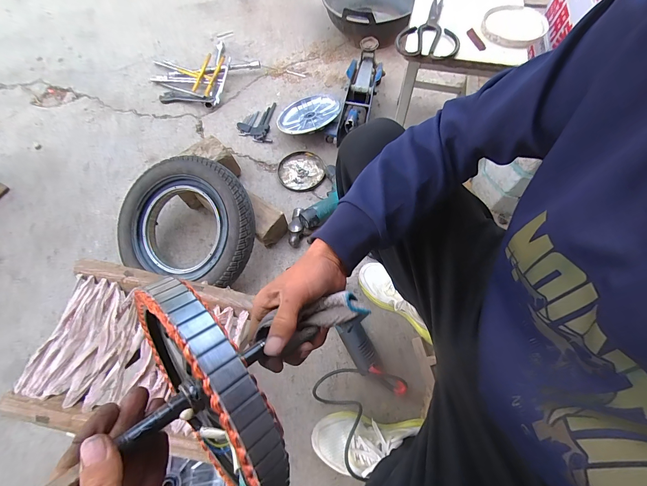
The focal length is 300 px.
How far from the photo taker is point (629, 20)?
18.6 cm

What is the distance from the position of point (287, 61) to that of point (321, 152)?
1.565 feet

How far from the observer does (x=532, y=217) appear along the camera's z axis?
26.6 cm

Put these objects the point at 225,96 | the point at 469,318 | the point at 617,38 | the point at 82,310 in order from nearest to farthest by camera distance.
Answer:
the point at 617,38 → the point at 469,318 → the point at 82,310 → the point at 225,96

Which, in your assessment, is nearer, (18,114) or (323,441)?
(323,441)

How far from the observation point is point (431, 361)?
664 millimetres

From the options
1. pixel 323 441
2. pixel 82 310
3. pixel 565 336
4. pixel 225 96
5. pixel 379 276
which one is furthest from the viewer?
pixel 225 96

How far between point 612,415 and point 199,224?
2.899 feet

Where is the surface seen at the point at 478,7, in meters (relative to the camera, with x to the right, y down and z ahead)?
(0.346, -0.523, 0.668)

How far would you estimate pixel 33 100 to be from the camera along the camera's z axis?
3.641 ft

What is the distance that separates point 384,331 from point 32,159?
48.83 inches

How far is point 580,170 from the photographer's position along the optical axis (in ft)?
0.717

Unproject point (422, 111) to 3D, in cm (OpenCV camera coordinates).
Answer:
(33.0, -43.9, 100.1)

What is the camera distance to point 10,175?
0.962 meters

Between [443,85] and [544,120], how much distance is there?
0.845 meters

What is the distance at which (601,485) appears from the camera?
6.54 inches

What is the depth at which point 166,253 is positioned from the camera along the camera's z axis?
2.697 ft

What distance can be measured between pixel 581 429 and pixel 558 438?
1.6 centimetres

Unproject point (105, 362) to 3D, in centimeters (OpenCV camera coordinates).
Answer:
(-31.7, 17.4, 43.7)

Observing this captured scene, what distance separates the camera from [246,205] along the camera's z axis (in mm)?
698

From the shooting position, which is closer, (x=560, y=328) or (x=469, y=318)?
(x=560, y=328)

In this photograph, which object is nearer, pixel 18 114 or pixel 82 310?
pixel 82 310

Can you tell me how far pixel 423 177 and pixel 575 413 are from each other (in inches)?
9.89
